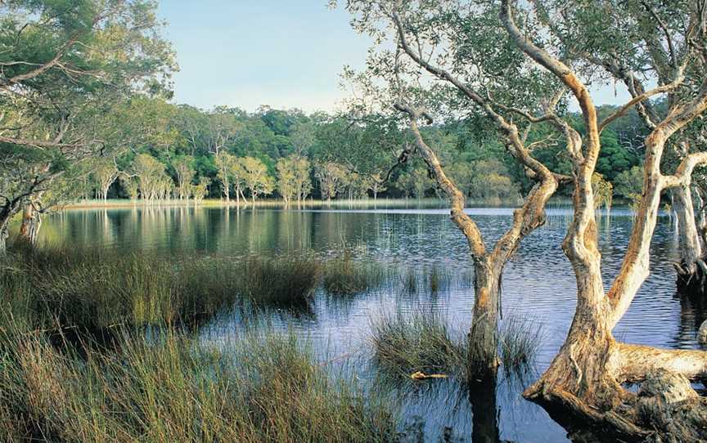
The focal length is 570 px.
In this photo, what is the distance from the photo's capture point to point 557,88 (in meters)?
8.45

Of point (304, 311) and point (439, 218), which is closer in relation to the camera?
point (304, 311)

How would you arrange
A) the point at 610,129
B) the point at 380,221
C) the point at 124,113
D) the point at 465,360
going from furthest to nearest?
the point at 610,129, the point at 380,221, the point at 124,113, the point at 465,360

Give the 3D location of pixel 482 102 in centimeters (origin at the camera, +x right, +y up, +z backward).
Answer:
(166, 153, -738)

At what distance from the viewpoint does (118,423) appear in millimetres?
4062

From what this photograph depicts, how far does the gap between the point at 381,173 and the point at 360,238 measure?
17.5 meters

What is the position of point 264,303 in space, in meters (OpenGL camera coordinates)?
(-1.77, -1.63, -11.40)

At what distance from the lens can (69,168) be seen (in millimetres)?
13758

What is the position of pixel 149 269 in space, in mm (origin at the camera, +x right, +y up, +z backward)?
(-3653, -856, -10258)

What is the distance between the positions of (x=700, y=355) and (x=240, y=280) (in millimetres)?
8629

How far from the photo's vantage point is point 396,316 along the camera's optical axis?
9.39m

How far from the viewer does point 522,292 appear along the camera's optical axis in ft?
46.0

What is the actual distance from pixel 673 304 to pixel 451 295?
4722mm

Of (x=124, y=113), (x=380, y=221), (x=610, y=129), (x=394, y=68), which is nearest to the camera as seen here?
(x=394, y=68)

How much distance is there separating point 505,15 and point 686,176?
2.63 m

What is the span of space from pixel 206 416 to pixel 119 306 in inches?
238

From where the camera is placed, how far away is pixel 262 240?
2686 centimetres

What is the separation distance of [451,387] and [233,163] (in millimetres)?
69641

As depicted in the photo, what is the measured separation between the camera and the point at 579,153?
648 centimetres

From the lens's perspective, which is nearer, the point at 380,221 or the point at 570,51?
the point at 570,51

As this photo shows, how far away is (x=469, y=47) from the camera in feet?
26.8

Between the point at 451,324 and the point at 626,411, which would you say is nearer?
the point at 626,411

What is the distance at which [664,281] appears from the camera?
50.3ft
